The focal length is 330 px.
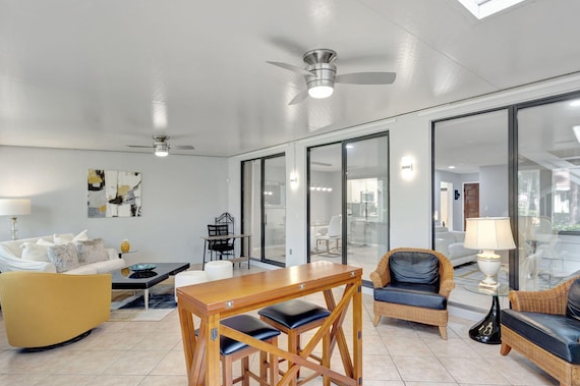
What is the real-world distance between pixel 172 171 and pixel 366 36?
631cm

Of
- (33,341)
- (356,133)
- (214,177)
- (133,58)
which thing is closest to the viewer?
(133,58)

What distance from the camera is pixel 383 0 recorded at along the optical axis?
1.79 m

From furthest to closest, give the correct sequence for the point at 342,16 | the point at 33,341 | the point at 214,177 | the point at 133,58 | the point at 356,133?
1. the point at 214,177
2. the point at 356,133
3. the point at 33,341
4. the point at 133,58
5. the point at 342,16

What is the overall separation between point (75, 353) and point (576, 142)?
525 centimetres

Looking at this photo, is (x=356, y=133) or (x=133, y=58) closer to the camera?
(x=133, y=58)

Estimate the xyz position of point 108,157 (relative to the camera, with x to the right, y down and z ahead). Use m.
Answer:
(-3.82, -0.75, 6.97)

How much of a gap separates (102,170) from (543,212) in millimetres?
7513

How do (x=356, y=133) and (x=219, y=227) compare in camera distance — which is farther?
(x=219, y=227)

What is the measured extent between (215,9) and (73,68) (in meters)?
1.61

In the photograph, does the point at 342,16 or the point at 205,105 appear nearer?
the point at 342,16

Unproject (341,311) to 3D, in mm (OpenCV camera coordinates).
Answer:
(362, 827, 2298)

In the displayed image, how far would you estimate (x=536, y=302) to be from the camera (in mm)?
2822

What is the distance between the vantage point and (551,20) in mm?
2004

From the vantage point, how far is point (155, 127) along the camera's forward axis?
4.97 meters

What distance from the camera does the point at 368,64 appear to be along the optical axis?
2.65 metres

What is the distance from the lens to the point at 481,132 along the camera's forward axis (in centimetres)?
439

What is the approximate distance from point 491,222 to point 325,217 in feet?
10.3

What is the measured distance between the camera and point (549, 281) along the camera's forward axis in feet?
10.8

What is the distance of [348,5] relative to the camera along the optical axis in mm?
1843

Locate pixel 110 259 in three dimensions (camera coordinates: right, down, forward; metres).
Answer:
(-3.18, 1.17, 5.91)

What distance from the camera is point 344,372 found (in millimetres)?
2685

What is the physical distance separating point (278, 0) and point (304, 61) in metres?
0.76
